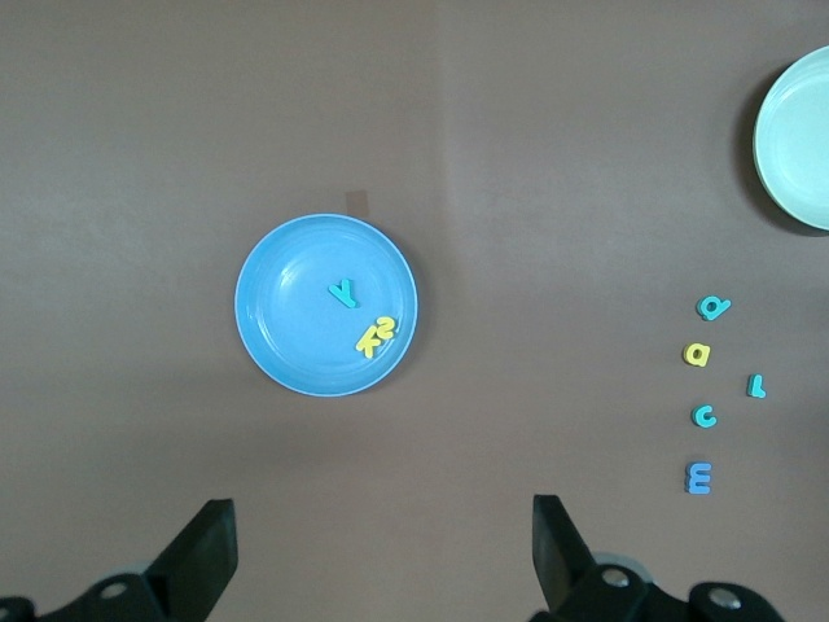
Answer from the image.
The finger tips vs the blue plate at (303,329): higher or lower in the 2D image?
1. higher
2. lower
2
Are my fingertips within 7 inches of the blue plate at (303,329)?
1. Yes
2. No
2
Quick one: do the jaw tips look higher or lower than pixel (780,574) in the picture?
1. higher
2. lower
1
